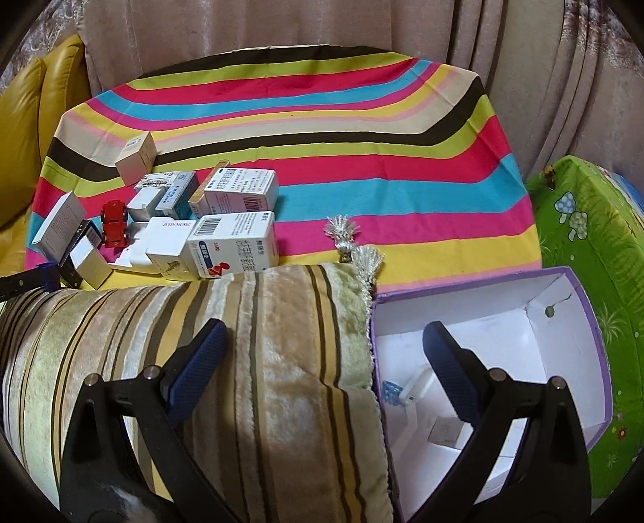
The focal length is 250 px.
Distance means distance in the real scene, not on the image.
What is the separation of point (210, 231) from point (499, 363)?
0.371 m

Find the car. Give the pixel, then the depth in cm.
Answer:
(114, 224), 20.1 cm

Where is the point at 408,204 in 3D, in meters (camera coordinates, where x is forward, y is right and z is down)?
(0.274, 0.096, -0.054)

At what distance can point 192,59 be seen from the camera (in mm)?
441

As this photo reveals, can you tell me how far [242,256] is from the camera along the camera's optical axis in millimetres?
182

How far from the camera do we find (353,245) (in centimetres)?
21.2

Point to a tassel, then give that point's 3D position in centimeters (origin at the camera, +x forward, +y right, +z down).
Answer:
(345,234), at (21.8, 1.7, -1.4)

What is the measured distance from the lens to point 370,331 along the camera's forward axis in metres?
0.170

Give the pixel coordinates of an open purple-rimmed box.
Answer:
(584, 318)

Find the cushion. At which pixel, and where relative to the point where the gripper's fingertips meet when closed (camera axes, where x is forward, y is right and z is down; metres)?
(281, 349), offset (-0.018, -0.022, 0.011)

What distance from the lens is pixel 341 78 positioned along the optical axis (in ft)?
1.717

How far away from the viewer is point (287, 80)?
515mm

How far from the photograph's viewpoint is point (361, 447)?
3.68 inches

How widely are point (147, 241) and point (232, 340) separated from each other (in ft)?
0.536

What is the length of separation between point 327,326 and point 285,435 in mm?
64

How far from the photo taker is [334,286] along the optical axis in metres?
0.158

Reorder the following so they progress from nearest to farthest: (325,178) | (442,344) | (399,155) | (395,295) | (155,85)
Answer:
(442,344) < (395,295) < (325,178) < (399,155) < (155,85)

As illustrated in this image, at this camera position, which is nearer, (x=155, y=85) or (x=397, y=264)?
(x=397, y=264)

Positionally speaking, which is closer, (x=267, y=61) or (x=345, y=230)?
(x=345, y=230)

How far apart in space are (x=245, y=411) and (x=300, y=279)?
0.283 feet

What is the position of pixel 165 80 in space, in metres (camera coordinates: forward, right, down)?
(0.444, -0.436, -0.462)
